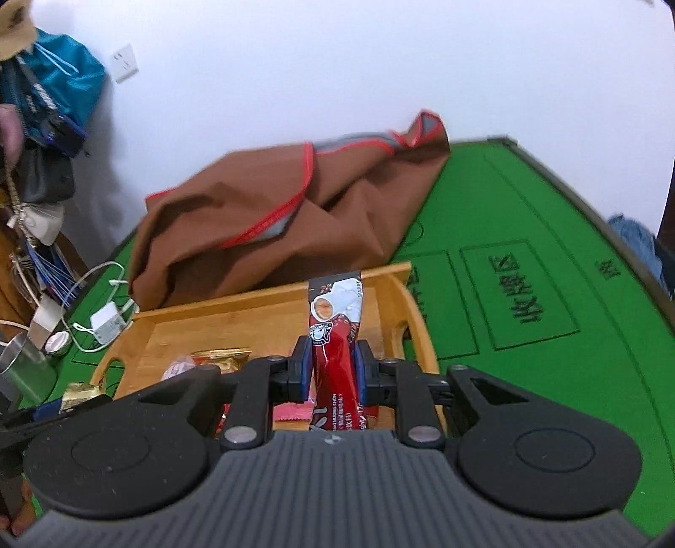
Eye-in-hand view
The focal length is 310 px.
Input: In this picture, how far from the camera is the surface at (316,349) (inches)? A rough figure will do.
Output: Its depth is about 6in.
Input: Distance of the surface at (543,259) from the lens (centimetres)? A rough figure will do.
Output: The surface at (543,259) sits about 32cm away.
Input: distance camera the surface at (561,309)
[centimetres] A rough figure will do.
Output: Somewhere near 26cm.
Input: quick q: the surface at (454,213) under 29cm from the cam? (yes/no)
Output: no
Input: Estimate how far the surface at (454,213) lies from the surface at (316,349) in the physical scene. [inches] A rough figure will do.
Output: It's about 15in.
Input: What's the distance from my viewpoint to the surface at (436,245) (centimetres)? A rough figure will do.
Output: About 39cm.
